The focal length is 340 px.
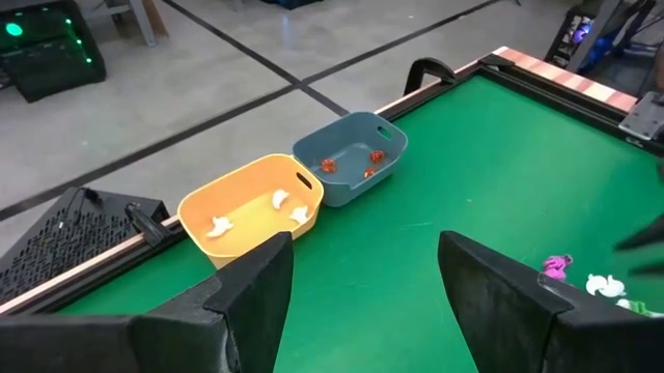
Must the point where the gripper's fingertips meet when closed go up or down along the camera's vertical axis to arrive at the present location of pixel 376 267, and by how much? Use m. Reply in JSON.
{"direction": "down", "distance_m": 0.075}

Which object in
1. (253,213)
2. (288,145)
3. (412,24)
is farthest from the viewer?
(412,24)

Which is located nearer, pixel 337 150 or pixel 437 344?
pixel 437 344

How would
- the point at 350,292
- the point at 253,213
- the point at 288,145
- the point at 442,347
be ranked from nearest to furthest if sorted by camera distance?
the point at 442,347 < the point at 350,292 < the point at 253,213 < the point at 288,145

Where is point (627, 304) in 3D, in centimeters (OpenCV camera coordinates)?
(33.3, 13.1, 38.1)

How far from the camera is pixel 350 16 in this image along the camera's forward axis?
300.1 cm

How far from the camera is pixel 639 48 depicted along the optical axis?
2262 millimetres

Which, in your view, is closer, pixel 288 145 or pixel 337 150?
pixel 337 150

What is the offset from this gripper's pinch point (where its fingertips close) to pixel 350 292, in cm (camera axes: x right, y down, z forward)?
(0.6, 9.7, 26.9)

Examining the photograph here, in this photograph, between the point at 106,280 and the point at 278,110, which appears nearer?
the point at 106,280

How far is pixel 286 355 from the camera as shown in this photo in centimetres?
33.0

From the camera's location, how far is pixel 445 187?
0.499 m

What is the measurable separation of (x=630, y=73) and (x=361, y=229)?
2.659 metres

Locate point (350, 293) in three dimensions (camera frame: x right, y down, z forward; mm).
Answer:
(16, 117, 378)

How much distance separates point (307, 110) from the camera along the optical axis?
2.001 meters

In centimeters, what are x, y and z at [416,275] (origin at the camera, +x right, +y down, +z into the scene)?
(9.6, 10.1, 39.8)

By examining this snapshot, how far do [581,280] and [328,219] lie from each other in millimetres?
317

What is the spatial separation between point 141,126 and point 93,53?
0.691 metres

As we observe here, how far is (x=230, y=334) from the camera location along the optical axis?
58 mm

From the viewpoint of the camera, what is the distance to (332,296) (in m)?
0.375

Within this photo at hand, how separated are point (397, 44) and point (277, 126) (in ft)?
4.498

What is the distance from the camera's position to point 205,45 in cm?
254.1

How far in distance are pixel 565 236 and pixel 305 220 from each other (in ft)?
1.137

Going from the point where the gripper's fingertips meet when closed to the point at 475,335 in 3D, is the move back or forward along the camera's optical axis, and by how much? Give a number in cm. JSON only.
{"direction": "back", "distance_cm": 2.6}

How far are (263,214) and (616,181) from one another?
54.4 cm

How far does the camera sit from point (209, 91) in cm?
211.2

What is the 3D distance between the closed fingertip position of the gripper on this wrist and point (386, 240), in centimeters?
32.8
